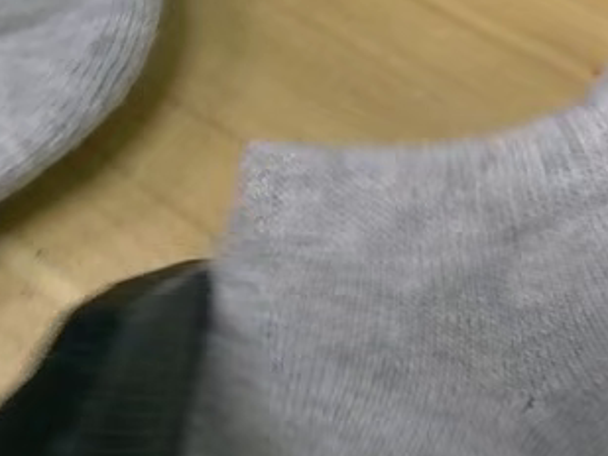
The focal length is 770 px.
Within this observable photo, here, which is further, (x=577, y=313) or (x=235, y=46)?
(x=235, y=46)

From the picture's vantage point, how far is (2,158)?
110mm

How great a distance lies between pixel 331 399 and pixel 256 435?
10mm

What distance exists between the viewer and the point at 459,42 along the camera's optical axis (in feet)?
0.402

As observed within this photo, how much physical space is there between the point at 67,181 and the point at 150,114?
0.62 inches

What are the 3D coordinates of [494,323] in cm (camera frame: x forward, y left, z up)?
(10.0, -2.5, -1.3)

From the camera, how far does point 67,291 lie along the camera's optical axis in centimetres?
11.2

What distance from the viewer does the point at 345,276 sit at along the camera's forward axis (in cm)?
10.5

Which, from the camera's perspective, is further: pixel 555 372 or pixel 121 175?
pixel 121 175

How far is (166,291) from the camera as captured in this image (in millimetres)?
93

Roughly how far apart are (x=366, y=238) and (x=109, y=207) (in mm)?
39

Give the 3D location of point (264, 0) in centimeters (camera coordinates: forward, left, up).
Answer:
(12.9, 0.6, 3.8)

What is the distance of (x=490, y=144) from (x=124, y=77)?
0.177 ft

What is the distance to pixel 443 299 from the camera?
102 millimetres

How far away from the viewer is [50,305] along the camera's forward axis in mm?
112

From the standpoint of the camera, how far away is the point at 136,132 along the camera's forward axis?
0.121 metres
